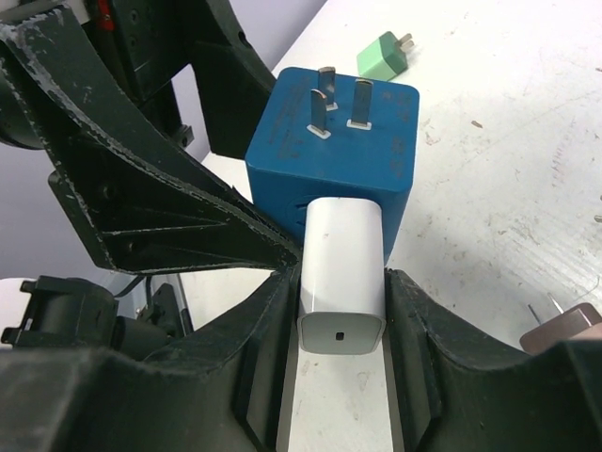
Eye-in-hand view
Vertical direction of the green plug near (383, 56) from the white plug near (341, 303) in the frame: up
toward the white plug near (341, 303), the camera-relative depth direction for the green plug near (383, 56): closer
